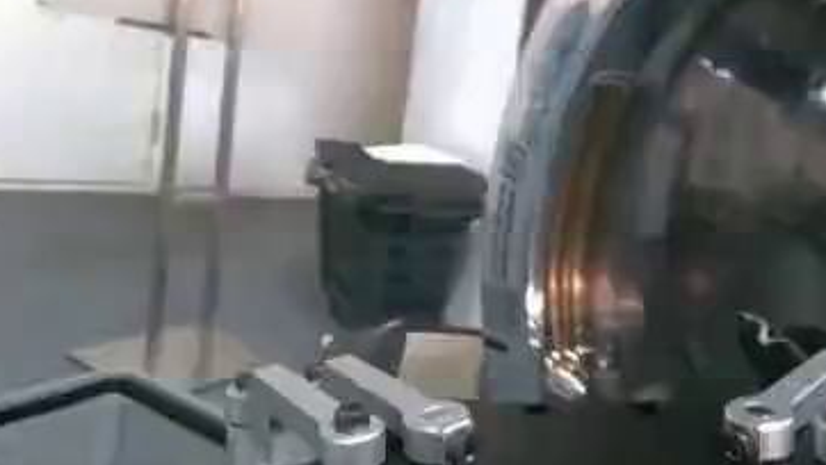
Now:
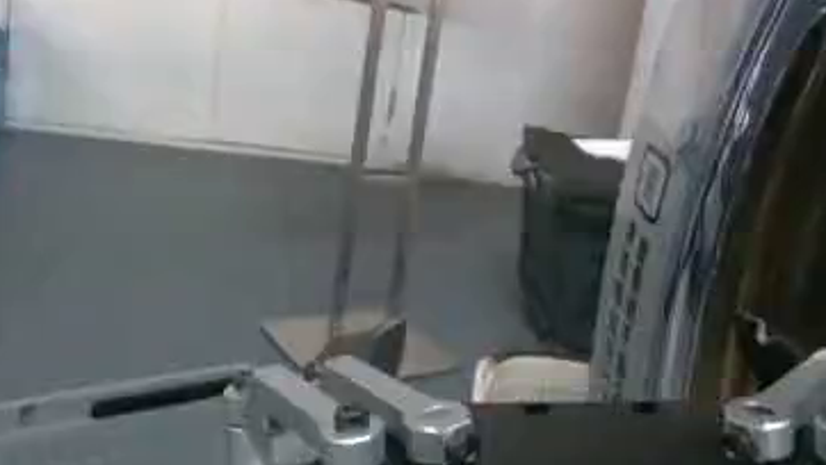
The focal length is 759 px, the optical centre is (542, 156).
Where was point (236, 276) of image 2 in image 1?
[23, 313]
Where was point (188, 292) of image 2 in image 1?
out of view
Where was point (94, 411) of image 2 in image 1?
out of view
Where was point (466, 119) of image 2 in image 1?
[240, 135]
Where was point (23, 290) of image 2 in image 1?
out of view
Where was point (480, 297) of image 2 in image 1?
[284, 302]
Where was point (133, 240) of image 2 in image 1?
out of view
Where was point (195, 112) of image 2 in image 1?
out of view
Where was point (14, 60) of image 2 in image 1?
out of view
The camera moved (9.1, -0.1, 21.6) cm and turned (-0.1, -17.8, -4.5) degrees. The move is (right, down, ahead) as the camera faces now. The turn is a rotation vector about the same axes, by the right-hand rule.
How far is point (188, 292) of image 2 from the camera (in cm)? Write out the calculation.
In image 1: out of view, so can't triangulate
Depth ~ 161.9 cm
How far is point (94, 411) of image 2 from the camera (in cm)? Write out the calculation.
In image 1: out of view, so can't triangulate
Depth ~ 72.6 cm
